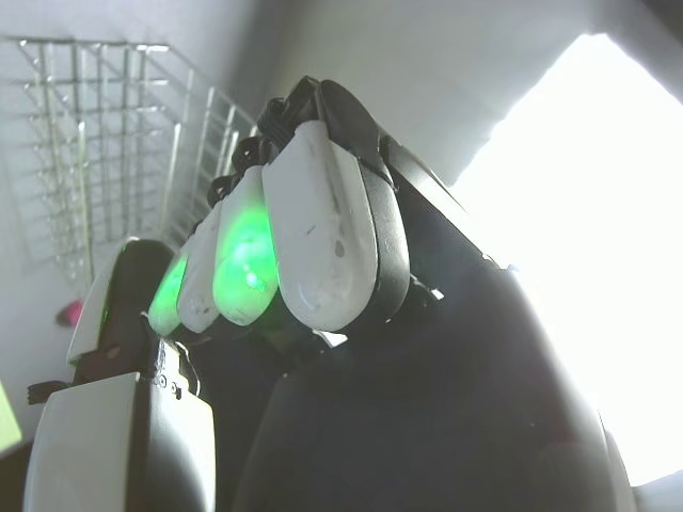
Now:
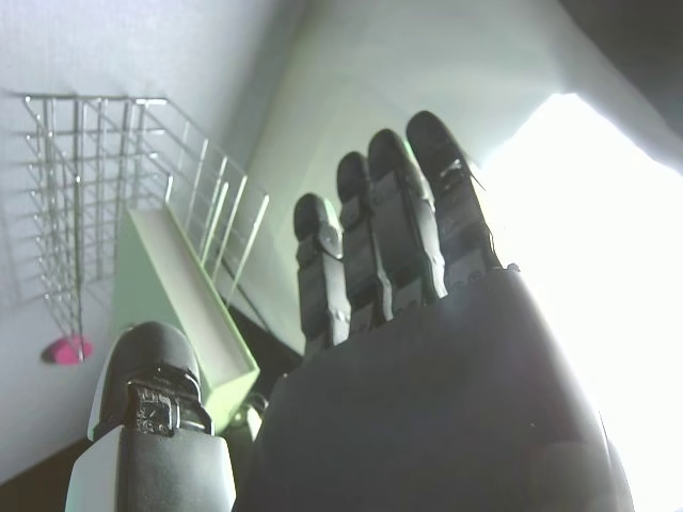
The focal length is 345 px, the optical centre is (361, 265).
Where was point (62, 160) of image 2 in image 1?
[64, 110]
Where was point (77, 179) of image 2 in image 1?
[81, 131]
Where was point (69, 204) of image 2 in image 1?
[75, 158]
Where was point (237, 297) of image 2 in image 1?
hidden
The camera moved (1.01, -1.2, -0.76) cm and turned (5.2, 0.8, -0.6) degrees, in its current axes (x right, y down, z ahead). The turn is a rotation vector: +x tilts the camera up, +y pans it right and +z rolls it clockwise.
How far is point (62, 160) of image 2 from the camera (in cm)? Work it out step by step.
Match in image 1: (64, 110)
Lens distortion: small
With the camera's turn undone = (64, 110) rotated by (-5.2, -0.8, 0.6) degrees = (68, 142)
Parallax in y = 142 − 160 = -18 px
Pixels from centre = 142 − 265 = -123 px
Depth = (focal length × move down − pixels from centre × move ahead) / parallax = (345 × (-1.2) − (-123) × (-0.76)) / (-18) = (-414 − 93.48) / (-18) = -507.48 / (-18) = 28.2 cm
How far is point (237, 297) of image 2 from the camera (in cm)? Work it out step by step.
Match in image 1: hidden, so can't triangulate
Depth ≈ 65.2 cm
